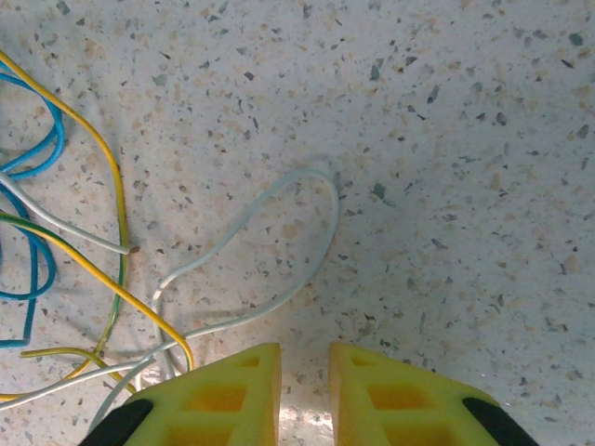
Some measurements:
1. From the camera, how far is point (486, 390) in metres?
Roughly 0.096m.
2. Estimate the distance from the camera to point (378, 15). Use metres.
Roughly 0.095m.
3. What distance separates point (297, 232) from the camera in metres?
Roughly 0.102m.
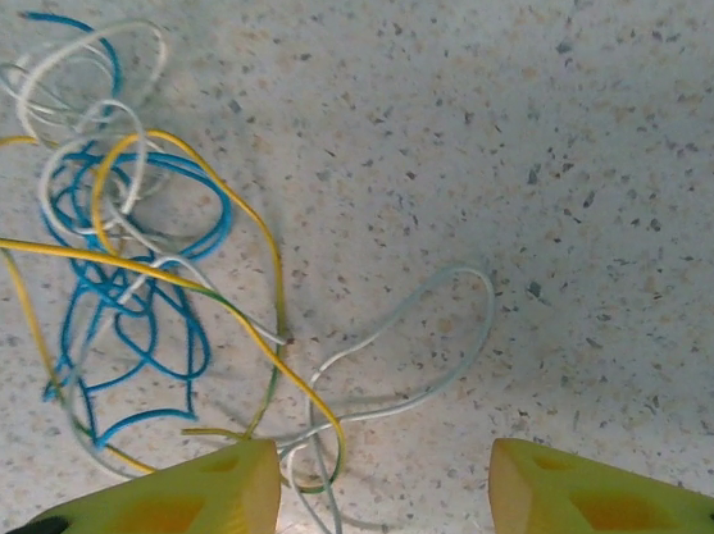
4. From the camera, how far is point (672, 196) in metres?
Roughly 0.128m.
5. Estimate the distance from the camera to point (563, 122). Use metres.
Roughly 0.137m.
6. What distance separates point (291, 65) from the camera in metres?
Roughly 0.163m.
